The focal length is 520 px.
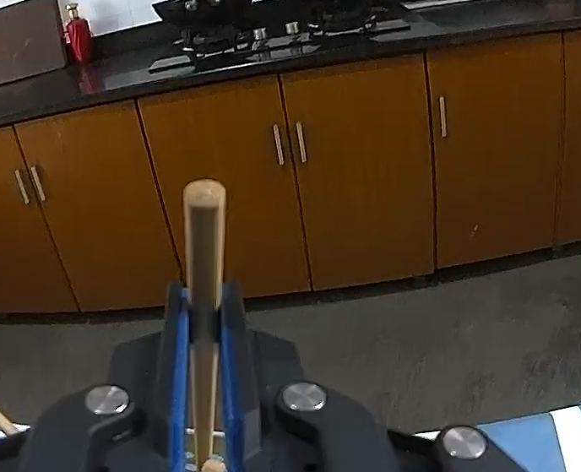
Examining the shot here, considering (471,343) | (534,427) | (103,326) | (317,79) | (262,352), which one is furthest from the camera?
(103,326)

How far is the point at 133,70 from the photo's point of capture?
4.665 ft

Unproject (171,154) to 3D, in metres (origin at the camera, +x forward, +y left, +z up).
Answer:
(1.359, 0.318, 0.219)

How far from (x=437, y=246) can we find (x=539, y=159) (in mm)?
399

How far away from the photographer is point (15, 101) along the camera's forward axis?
141.4 centimetres

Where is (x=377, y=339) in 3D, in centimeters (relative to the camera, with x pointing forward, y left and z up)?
(144.9, -25.3, -29.6)

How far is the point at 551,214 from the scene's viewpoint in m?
1.477

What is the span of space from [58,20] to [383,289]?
1.483m

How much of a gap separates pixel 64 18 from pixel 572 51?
1718mm

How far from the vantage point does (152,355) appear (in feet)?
0.313

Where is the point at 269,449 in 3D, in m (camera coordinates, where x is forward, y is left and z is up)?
(0.075, 0.002, -0.033)

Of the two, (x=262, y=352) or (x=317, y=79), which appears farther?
(x=317, y=79)

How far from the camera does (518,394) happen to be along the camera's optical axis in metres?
1.181

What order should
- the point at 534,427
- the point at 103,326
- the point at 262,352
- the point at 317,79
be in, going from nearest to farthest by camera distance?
1. the point at 262,352
2. the point at 534,427
3. the point at 317,79
4. the point at 103,326

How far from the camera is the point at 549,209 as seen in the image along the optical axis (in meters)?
1.467

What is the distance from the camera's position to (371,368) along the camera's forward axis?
1.360 meters

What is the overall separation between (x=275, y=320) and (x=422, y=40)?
3.005 ft

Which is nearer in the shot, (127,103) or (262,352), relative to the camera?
(262,352)

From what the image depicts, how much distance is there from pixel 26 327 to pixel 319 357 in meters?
1.045

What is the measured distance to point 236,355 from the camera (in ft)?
0.307

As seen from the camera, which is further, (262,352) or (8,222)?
(8,222)

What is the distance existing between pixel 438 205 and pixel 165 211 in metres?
0.781

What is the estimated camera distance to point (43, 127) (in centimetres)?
130.7
